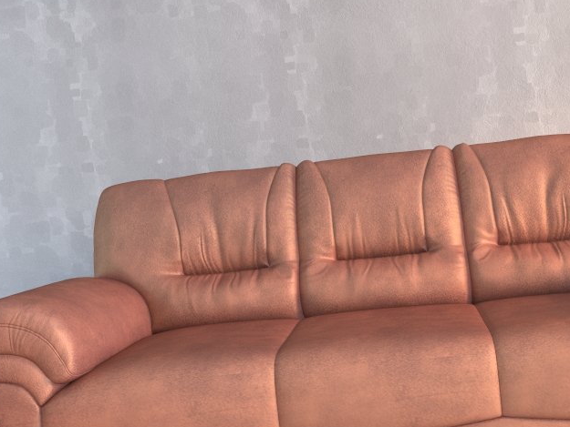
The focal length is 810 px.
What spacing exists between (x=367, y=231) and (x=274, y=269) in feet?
1.12

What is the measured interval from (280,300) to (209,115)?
57.0 inches

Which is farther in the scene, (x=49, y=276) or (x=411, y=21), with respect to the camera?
(x=49, y=276)

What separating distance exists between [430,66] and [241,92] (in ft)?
2.91

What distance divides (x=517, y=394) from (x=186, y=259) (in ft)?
4.17

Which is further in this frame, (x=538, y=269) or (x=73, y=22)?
(x=73, y=22)

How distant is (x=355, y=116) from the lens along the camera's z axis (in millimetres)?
3740

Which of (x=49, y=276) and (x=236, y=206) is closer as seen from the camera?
(x=236, y=206)

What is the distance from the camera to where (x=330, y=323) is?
2408 millimetres

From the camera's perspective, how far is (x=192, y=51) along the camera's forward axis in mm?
3838

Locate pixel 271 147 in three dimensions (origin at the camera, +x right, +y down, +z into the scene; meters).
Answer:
(-0.06, -0.31, 3.80)

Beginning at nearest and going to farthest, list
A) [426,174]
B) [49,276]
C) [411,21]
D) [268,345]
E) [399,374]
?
[399,374] < [268,345] < [426,174] < [411,21] < [49,276]

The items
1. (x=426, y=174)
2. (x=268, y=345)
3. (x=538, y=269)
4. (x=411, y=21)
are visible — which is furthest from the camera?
(x=411, y=21)

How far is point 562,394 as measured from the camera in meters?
1.95

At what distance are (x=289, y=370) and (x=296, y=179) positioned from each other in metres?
0.96

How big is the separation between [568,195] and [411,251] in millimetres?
544

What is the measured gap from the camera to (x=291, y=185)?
112 inches

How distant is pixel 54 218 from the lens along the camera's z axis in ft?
13.0

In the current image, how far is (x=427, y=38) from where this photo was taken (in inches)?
145

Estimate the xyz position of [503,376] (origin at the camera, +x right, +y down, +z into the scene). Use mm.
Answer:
(540, 403, 1983)

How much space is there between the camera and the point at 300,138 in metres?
3.78

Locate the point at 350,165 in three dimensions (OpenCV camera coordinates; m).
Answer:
(0.23, -0.17, 2.83)

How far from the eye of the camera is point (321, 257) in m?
2.72
